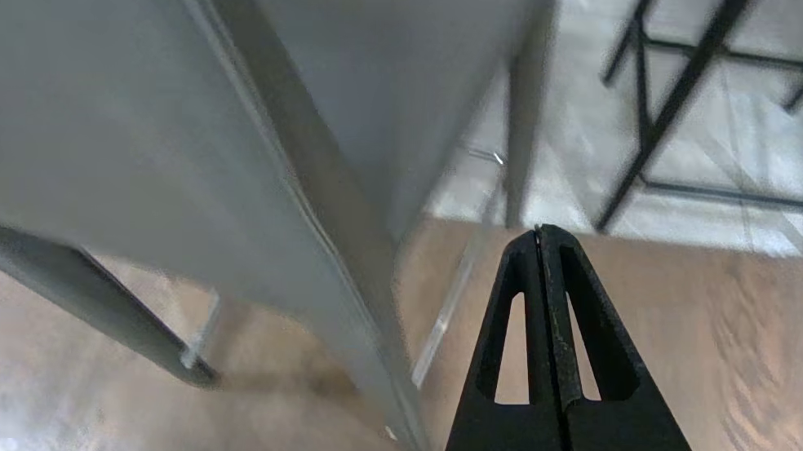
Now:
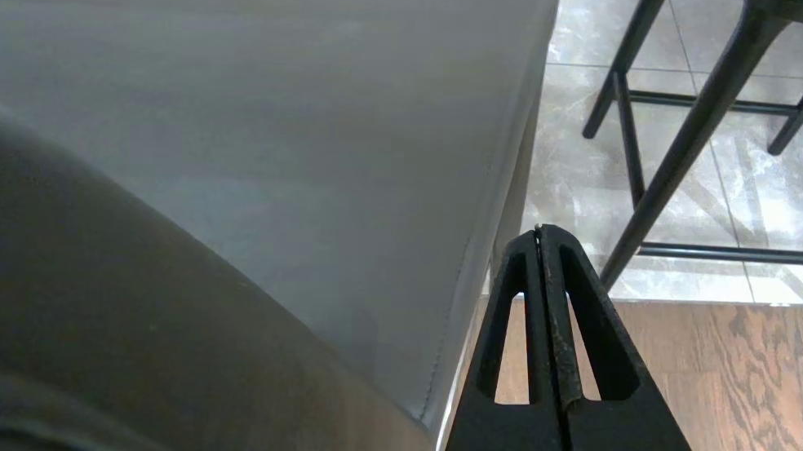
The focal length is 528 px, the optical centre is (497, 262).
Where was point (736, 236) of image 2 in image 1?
[739, 184]
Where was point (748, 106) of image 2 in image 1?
[767, 62]
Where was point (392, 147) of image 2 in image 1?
[398, 19]
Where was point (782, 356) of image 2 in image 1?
[771, 300]
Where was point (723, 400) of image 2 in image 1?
[709, 334]
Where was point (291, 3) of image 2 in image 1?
out of view
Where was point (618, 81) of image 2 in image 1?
[637, 30]
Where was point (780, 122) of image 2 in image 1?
[799, 82]
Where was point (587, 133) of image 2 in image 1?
[606, 80]
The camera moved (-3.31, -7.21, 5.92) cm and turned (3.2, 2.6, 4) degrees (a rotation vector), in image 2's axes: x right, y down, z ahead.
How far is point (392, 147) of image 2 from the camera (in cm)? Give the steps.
Match in image 1: (398, 19)
Lens distortion: small
Without the rotation = (398, 19) rotated by (-3.2, -2.6, -4) degrees = (360, 60)
Shift in y = 60 - 147 = -87 px
Pixels from centre = 60 - 262 = -202 px
Depth = (focal length · move down - pixels from centre · move ahead) / shift = (528 · (-7.21) - (-202) · 5.92) / (-87) = (-3806.88 - (-1195.84)) / (-87) = -2611.04 / (-87) = 30.0 cm
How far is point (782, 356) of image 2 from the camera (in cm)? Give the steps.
Match in image 1: (771, 300)
Lens distortion: small
Without the rotation = (771, 300) rotated by (-3.2, -2.6, -4) degrees = (745, 310)
Shift in y = 310 - 356 = -46 px
Pixels from centre = 310 - 262 = 48 px
Depth = (focal length · move down - pixels from centre · move ahead) / shift = (528 · (-7.21) - 48 · 5.92) / (-46) = (-3806.88 - 284.16) / (-46) = -4091.04 / (-46) = 88.9 cm
